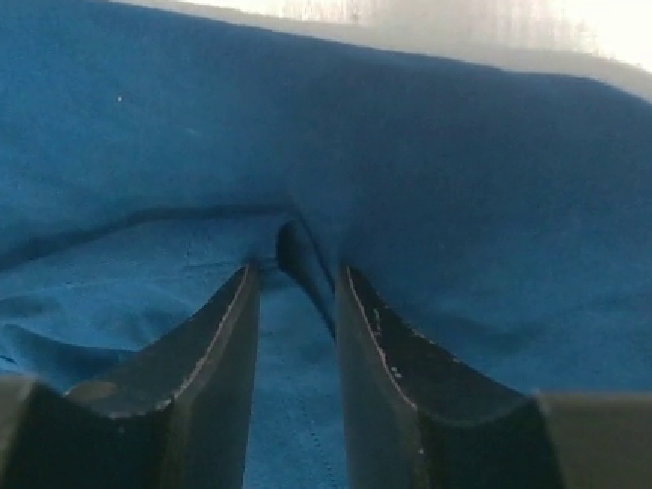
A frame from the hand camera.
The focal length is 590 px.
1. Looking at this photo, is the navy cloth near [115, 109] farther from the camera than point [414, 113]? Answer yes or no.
yes
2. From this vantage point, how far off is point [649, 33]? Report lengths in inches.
4.5in
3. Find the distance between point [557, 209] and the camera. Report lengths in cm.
12.1cm
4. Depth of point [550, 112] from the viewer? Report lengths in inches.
4.4in
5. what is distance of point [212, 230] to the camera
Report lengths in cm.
14.8cm
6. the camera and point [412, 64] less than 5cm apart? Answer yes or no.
no
